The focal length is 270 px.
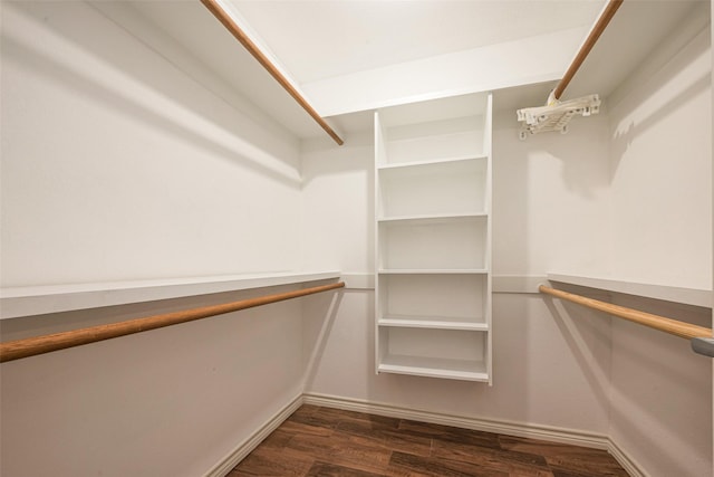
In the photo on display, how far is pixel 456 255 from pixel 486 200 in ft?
1.30

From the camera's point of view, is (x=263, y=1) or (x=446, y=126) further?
(x=446, y=126)

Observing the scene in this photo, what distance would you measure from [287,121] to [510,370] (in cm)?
203

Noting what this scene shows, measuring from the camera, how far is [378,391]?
1767 millimetres

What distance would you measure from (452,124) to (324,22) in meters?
0.93

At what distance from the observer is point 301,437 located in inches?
60.1

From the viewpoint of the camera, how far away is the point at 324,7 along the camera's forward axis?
4.47 ft

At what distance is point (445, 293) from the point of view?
5.49 feet

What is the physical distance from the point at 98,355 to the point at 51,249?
0.35 meters

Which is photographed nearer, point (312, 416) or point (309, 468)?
point (309, 468)

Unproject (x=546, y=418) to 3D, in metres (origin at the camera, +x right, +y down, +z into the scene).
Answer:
(1.06, 1.00, 1.50)

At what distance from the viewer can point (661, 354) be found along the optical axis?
1098mm

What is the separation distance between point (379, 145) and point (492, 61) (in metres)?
0.85

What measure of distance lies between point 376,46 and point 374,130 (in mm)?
477

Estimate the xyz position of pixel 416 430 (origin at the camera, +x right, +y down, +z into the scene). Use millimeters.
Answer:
(351, 1128, 1583)

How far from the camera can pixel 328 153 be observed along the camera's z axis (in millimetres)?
1974

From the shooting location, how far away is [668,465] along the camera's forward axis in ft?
3.43

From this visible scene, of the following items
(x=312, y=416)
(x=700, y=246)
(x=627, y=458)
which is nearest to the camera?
(x=700, y=246)

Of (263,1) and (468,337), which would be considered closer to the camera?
(263,1)

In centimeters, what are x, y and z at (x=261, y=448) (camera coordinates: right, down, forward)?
(-51, 112, 144)

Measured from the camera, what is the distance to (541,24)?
1471mm

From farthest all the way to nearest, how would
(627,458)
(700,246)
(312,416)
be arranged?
(312,416) > (627,458) > (700,246)

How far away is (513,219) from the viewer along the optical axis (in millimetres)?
1606
